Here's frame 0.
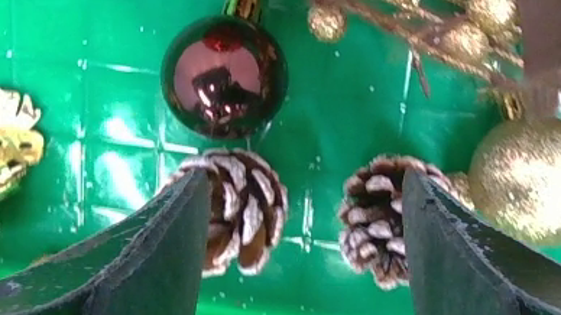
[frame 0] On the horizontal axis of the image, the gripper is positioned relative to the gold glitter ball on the left.
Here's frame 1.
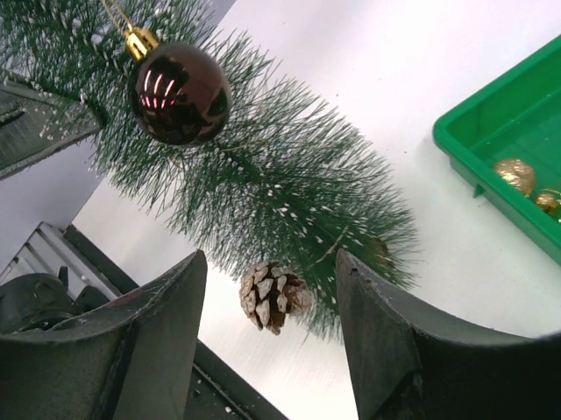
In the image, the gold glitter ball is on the right.
